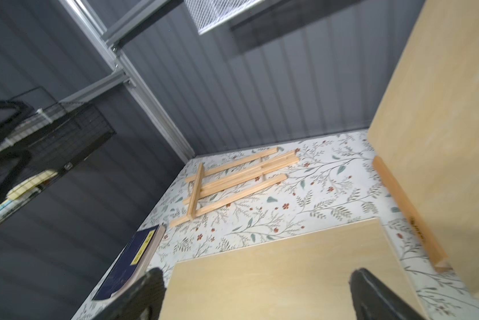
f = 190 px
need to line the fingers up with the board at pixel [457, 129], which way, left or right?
Right, no doubt.
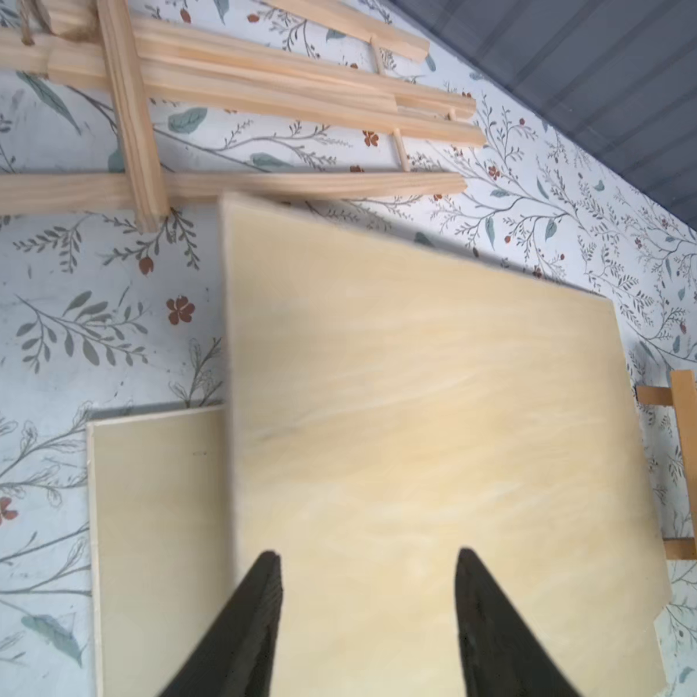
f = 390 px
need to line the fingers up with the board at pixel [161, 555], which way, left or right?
Left, no doubt.
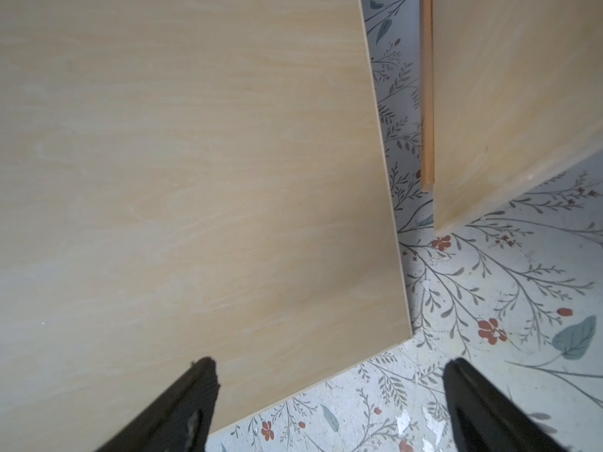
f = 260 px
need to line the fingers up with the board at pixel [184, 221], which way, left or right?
Left, no doubt.
